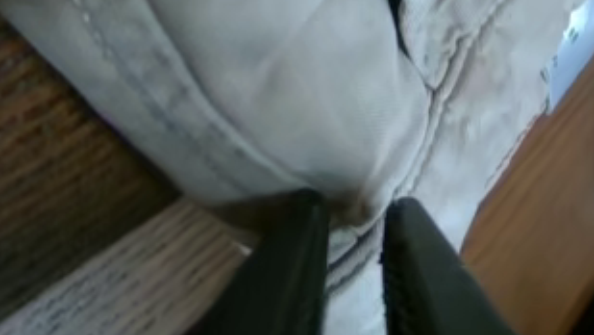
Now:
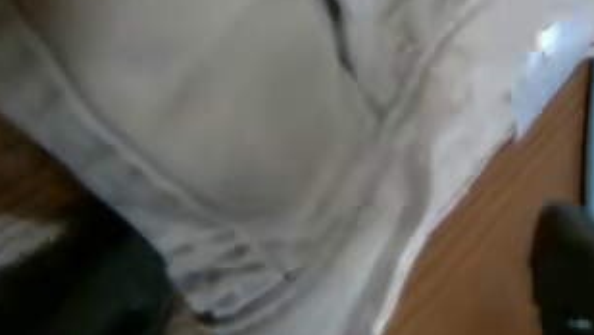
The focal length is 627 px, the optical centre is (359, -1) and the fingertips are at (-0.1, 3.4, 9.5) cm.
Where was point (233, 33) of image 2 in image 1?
[309, 32]
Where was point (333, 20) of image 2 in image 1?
[393, 9]
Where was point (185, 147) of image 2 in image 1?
[277, 128]
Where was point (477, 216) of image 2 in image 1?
[516, 186]
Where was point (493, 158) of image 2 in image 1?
[529, 131]
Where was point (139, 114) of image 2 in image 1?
[244, 103]
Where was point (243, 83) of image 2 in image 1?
[318, 76]
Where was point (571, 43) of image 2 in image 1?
out of view
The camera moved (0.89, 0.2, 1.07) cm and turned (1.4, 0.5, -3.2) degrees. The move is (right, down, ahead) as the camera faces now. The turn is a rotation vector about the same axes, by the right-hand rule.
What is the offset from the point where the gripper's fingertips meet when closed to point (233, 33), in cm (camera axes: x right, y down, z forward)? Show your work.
In image 1: (309, 32)
Lens distortion: small
With the camera's turn undone = (309, 32) rotated by (-1.4, -0.5, 3.2) degrees = (301, 44)
Parallax in x = 301 - 233 = 68 px
Pixels from centre = 301 - 359 = -58 px
Depth = (focal length × move right - pixels from centre × move ahead) / parallax = (627 × 0.89 - (-58) × 1.07) / 68 = (558.03 - (-62.06)) / 68 = 620.09 / 68 = 9.1 cm
Right of the camera = (x - centre x) × depth / focal length = (233 - 359) × 9.1 / 627 = -1.8 cm
Down from the camera = (y - centre y) × depth / focal length = (33 - (-1)) × 9.1 / 627 = 0.5 cm
Offset = (right, down, depth) - fingertips = (-1.8, 0.5, 9.1) - (-0.1, 3.4, 9.5) = (-1.7, -2.9, -0.4) cm
Between the fingers? no
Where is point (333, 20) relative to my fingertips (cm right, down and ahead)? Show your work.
In image 1: (393, 9)
Lens distortion: small
With the camera's turn undone = (393, 9) rotated by (-1.4, -0.5, 3.2) degrees = (387, 26)
Parallax in x = 387 - 333 = 54 px
Pixels from centre = 387 - 359 = 28 px
Depth = (focal length × move right - pixels from centre × move ahead) / parallax = (627 × 0.89 - 28 × 1.07) / 54 = (558.03 - 29.96) / 54 = 528.07 / 54 = 9.8 cm
Right of the camera = (x - centre x) × depth / focal length = (333 - 359) × 9.8 / 627 = -0.4 cm
Down from the camera = (y - centre y) × depth / focal length = (20 - (-1)) × 9.8 / 627 = 0.3 cm
Offset = (right, down, depth) - fingertips = (-0.4, 0.3, 9.8) - (-0.1, 3.4, 9.5) = (-0.3, -3.1, 0.3) cm
Between the fingers? no
